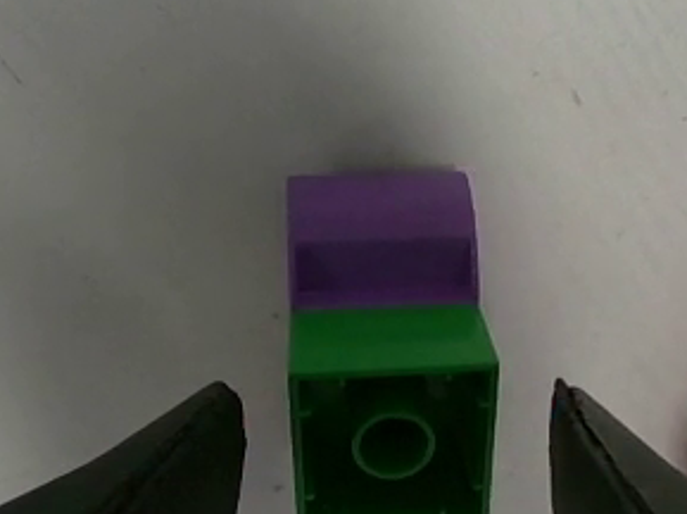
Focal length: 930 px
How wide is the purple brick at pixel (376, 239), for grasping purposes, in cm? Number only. 3.0
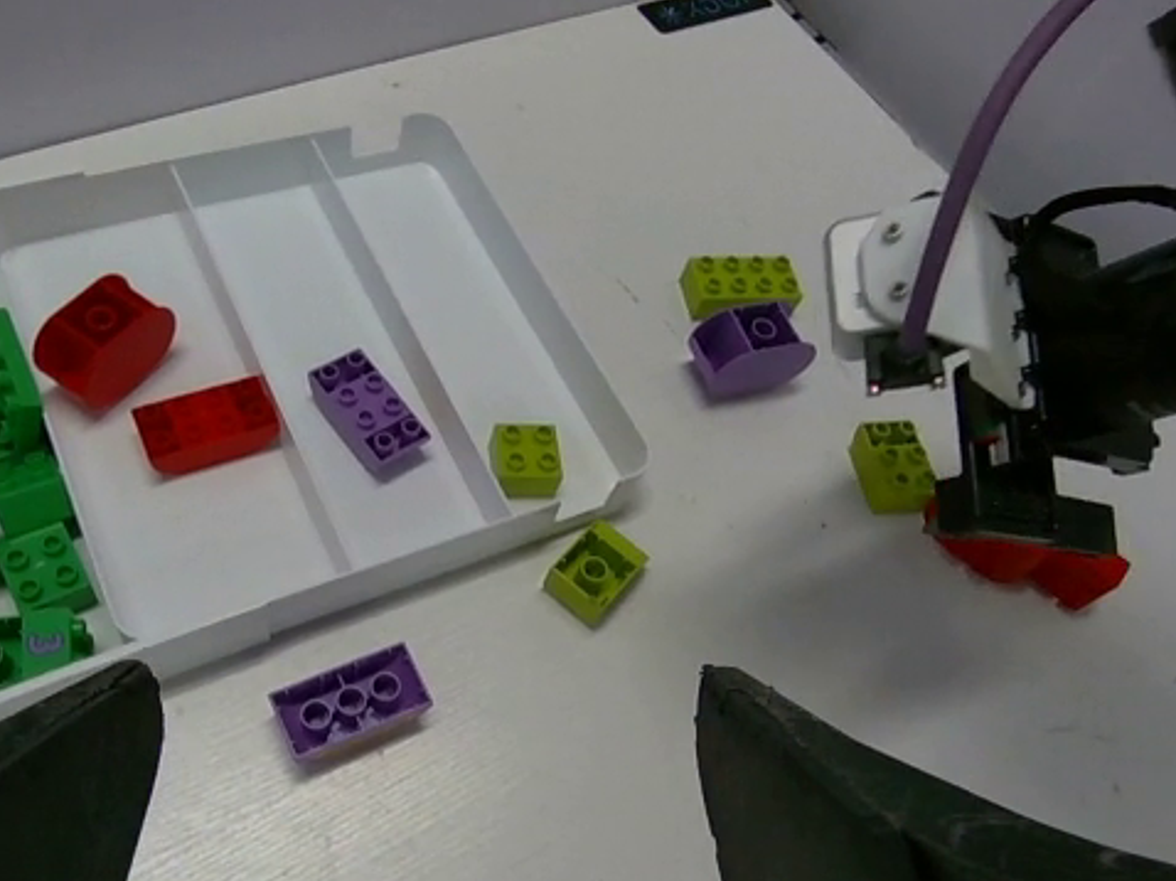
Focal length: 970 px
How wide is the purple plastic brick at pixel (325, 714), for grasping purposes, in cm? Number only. 3.3
